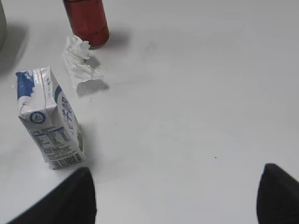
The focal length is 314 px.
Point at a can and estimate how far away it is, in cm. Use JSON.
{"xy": [84, 12], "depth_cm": 46.0}
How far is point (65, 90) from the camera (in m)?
0.45
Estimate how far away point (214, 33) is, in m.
0.52
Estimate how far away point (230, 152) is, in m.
0.38
